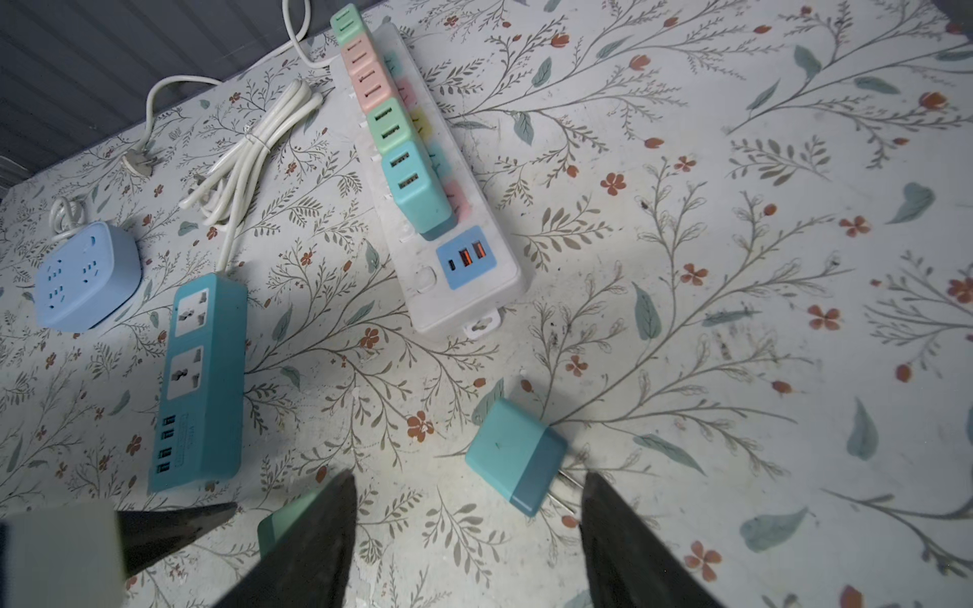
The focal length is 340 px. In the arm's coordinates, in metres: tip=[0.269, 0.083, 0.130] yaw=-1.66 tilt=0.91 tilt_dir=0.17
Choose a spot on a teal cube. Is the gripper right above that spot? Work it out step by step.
Teal cube: pixel (515, 454)
Going straight down, the gripper lands at: (521, 471)
Error right in the image ~ -0.003 m
Error up in the image ~ 0.008 m
Image right, in the arm's axes = (cos(yaw), sin(yaw)) = (cos(-1.66), sin(-1.66)) = (-0.089, -0.996)
Image up, in the arm's axes = (-sin(yaw), cos(yaw)) = (0.996, -0.089)
Move = error right * image right + error up * image up = -0.003 * (-0.089, -0.996) + 0.008 * (0.996, -0.089) = (0.008, 0.002) m
Target = tip + move = (0.269, 0.083) + (0.008, 0.002) = (0.277, 0.085) m
Length of the move = sqrt(0.008**2 + 0.002**2) = 0.008 m
Lined up (within 0.02 m)? 0.008 < 0.02, so yes
